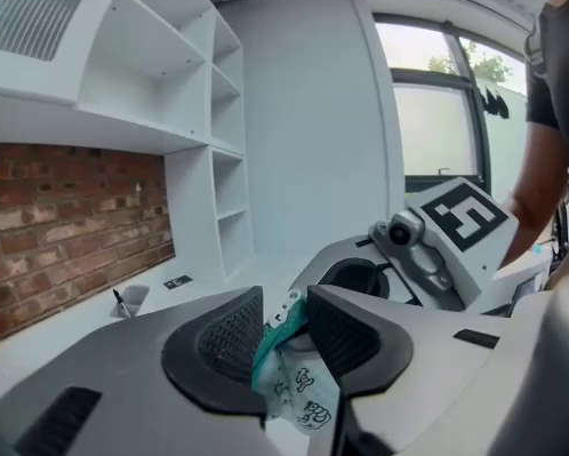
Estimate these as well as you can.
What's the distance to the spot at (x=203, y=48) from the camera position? ~39.5 cm.
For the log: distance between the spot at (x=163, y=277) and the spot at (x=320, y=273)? ~68.1 cm.
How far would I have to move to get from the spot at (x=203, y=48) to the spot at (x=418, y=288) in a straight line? ~84.8 cm.
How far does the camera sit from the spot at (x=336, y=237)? ~90.7 cm.
